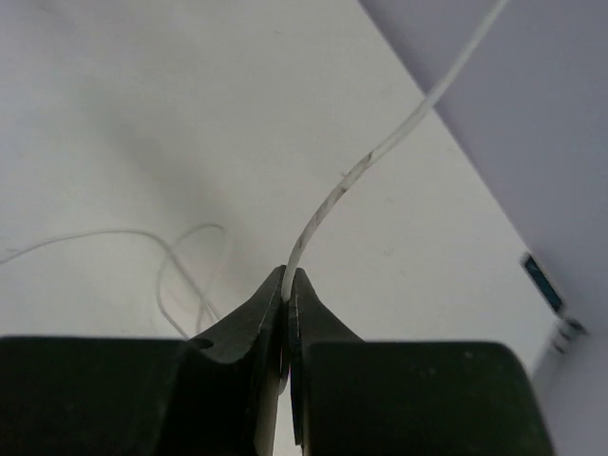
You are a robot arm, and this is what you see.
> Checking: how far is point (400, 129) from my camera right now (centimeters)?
54.7 centimeters
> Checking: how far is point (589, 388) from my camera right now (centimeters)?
50.1 centimeters
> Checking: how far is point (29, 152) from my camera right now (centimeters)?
33.5 centimeters
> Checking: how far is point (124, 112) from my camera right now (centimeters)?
38.0 centimeters
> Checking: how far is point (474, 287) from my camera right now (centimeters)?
54.1 centimeters
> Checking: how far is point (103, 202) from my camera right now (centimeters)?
35.2 centimeters
